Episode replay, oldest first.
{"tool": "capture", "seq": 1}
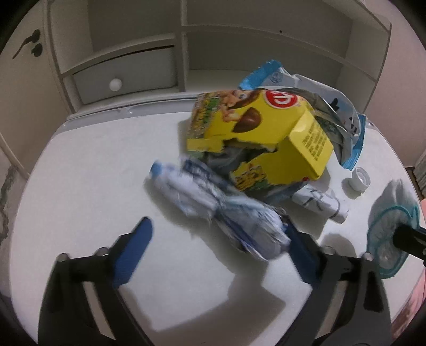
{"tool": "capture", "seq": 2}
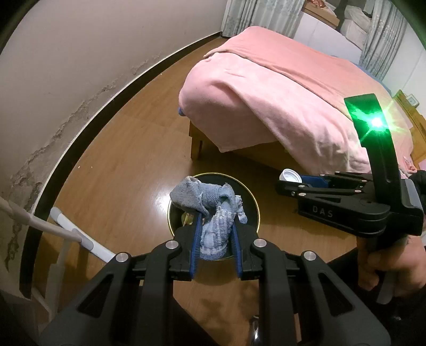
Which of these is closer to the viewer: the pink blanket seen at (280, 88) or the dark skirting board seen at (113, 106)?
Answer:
The pink blanket
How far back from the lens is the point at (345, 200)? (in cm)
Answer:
9.0 cm
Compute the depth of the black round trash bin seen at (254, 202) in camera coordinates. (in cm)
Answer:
44.4 cm
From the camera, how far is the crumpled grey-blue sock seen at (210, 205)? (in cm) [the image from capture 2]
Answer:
11.8 cm
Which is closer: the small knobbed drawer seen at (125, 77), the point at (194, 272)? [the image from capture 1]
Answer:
The point at (194, 272)
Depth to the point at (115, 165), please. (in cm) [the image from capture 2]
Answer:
68.2 cm
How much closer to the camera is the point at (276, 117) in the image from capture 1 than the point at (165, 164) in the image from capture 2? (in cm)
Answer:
63.2 cm
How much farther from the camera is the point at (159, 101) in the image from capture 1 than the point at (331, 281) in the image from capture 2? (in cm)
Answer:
20.3 cm
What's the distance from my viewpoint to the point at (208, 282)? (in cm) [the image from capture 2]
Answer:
52.1 cm
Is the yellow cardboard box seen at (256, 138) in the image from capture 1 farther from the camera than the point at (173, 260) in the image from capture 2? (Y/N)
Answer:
Y
